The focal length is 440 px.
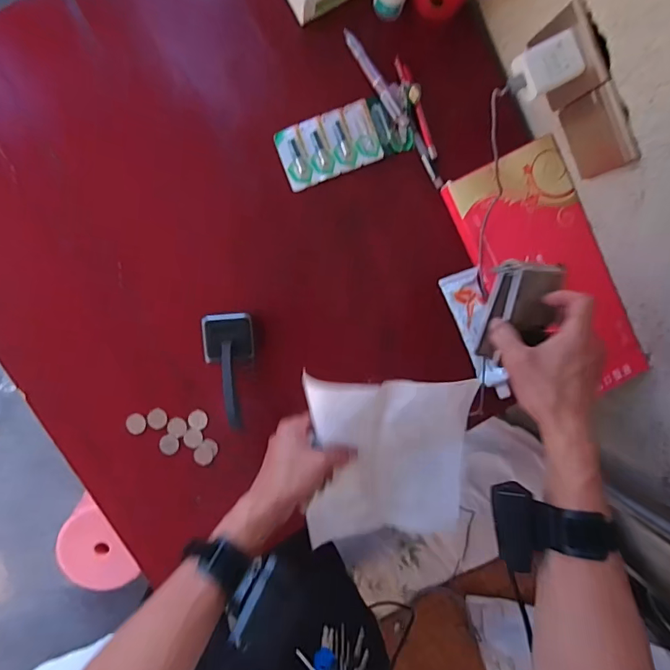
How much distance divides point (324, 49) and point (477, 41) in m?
0.20

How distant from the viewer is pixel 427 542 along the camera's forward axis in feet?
2.86

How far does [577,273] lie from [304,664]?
1.902 ft

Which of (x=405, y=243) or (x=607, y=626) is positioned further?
(x=405, y=243)

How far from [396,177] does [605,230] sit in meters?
0.27

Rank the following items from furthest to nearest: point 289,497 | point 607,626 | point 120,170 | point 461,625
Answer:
point 461,625, point 120,170, point 289,497, point 607,626

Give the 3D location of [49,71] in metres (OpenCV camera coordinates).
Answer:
(-0.345, -0.318, 0.535)

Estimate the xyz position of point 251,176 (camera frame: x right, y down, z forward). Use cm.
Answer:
(-10.9, -20.6, 57.5)

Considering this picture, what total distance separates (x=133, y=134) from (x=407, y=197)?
1.169 ft

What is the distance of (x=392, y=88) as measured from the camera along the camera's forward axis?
555mm

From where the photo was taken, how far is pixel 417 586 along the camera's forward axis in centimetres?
88.6

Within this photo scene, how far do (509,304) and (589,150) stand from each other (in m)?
0.24

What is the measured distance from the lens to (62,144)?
0.55 m

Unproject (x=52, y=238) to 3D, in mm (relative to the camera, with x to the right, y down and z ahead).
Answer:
(-355, -122, 556)

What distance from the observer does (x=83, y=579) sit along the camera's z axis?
1054mm

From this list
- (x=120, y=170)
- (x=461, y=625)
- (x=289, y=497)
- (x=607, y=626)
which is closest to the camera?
(x=607, y=626)

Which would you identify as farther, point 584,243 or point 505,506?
point 584,243

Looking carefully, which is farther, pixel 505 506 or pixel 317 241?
pixel 317 241

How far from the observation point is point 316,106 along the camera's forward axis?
1.847 ft

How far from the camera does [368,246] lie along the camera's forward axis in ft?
1.94

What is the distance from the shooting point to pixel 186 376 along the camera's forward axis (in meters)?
0.59

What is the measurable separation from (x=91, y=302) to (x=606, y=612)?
24.59 inches

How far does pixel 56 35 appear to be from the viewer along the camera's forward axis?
0.53m
